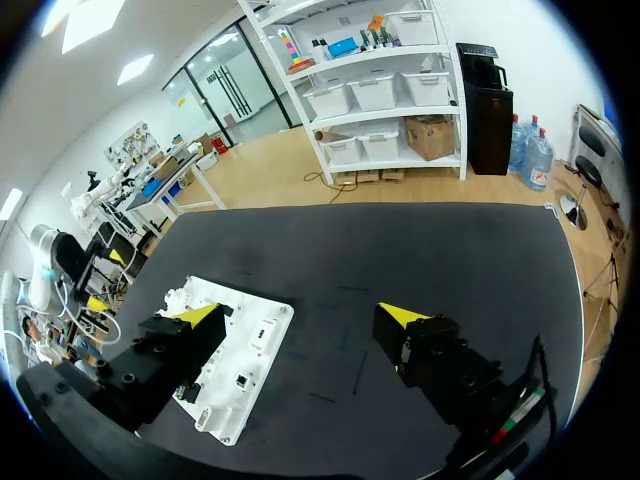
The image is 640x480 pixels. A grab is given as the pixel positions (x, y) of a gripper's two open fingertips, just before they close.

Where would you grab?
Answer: [[236, 375], [260, 388]]

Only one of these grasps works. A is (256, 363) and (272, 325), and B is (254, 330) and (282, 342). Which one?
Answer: B

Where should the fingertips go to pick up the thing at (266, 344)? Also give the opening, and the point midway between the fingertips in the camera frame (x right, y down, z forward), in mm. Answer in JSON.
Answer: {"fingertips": [[257, 359], [275, 313]], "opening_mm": 75, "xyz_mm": [-61, 148, 277]}

